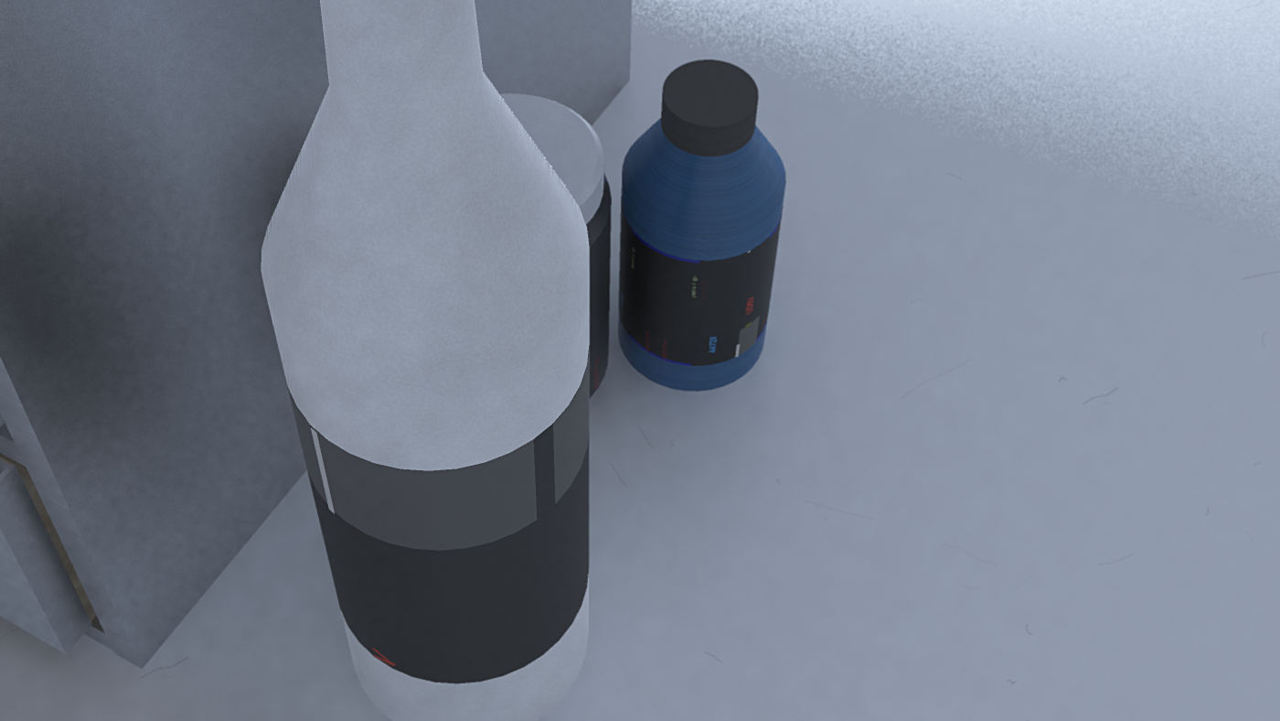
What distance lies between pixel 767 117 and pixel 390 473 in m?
0.33

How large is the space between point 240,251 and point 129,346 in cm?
4.7

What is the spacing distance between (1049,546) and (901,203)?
0.16 meters

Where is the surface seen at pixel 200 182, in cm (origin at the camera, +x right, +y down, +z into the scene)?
(-11.7, -4.7, 44.5)

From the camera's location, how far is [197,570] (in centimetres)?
53.3

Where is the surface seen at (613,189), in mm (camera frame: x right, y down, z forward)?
(-11, -67, 657)

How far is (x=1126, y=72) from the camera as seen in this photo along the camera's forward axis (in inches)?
27.79

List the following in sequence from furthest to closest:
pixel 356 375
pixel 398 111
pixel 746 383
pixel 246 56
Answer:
pixel 746 383
pixel 246 56
pixel 356 375
pixel 398 111

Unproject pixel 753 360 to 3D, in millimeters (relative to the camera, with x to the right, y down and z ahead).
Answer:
(41, 0, 602)

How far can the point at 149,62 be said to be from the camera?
1.326 ft

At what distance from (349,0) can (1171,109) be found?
1.538 feet

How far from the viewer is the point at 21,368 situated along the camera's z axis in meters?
0.41

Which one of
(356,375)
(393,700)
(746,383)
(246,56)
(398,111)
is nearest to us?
(398,111)

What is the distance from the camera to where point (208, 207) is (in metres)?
0.45

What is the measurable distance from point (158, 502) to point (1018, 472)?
0.940ft

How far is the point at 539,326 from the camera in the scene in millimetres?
374

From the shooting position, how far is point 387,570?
0.44 m

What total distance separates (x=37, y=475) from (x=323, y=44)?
0.463 feet

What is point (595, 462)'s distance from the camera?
1.899ft

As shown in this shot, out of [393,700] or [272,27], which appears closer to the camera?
[272,27]

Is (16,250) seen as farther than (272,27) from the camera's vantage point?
No

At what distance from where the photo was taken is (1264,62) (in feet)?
2.34

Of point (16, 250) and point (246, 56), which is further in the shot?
point (246, 56)
